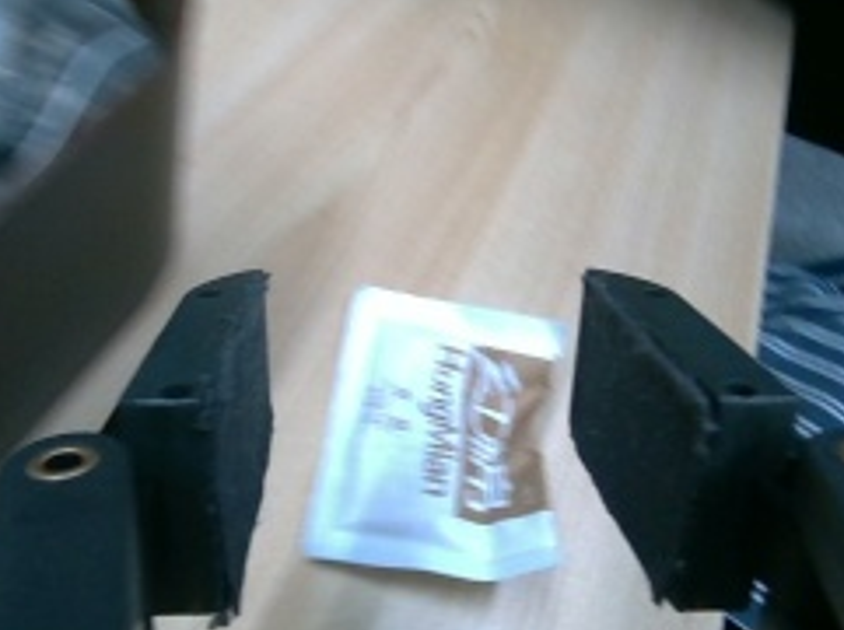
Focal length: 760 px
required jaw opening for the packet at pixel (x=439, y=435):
49 millimetres
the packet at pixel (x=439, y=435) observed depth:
172 millimetres
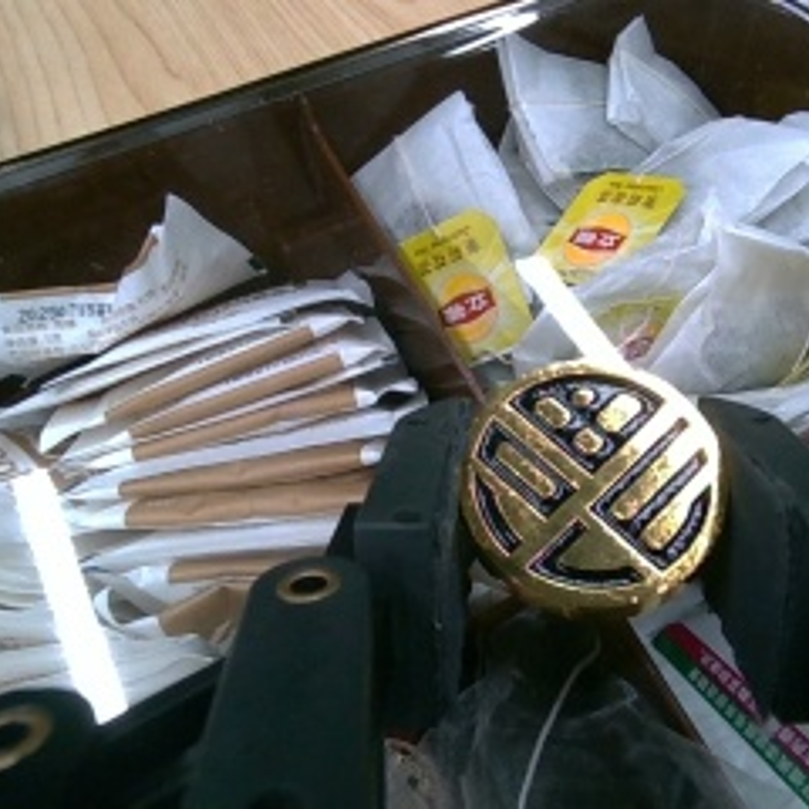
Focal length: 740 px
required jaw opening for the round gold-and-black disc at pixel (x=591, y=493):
31 millimetres
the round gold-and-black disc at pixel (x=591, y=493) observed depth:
83 millimetres
